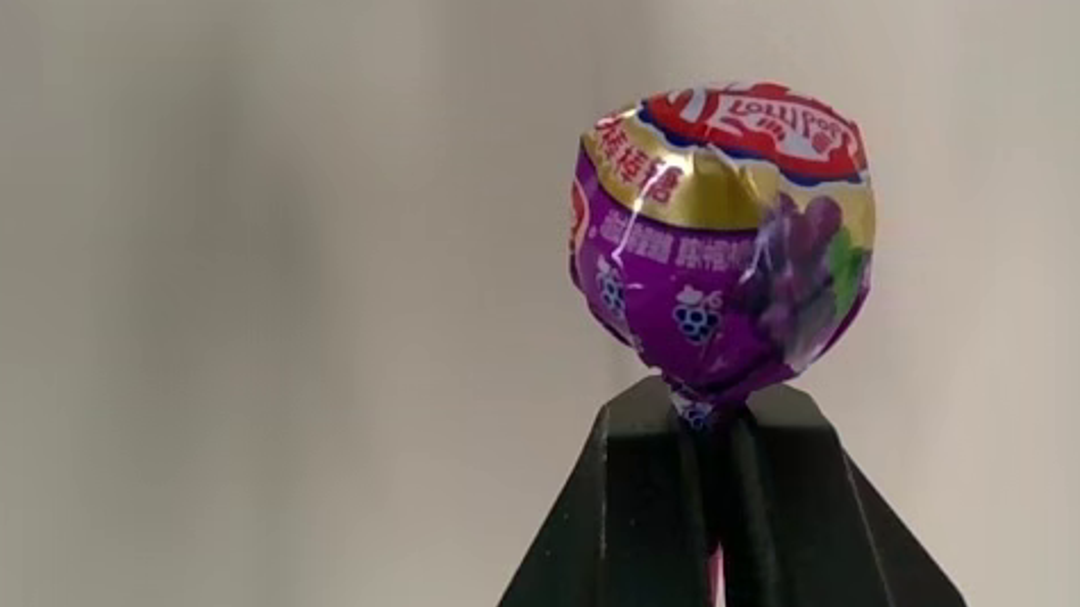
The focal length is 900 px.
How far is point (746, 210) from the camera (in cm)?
7.3
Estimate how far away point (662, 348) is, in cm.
7.7
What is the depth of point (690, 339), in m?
0.075
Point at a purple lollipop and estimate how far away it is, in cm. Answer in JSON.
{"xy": [724, 246], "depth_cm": 7.3}
